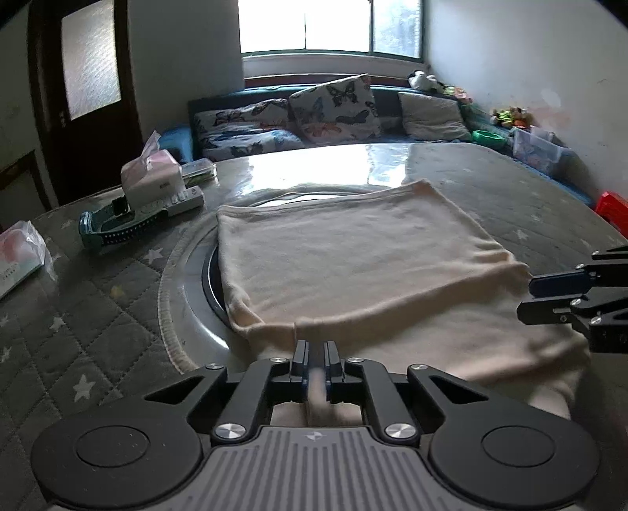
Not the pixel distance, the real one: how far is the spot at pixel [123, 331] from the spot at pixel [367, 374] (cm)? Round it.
~21 centimeters
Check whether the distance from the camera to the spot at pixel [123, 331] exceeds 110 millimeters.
Yes
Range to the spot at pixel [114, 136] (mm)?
~1615 millimeters
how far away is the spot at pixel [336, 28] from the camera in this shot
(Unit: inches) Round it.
~84 inches
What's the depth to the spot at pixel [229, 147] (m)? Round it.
~1.49 meters
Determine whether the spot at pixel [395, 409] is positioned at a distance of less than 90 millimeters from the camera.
Yes
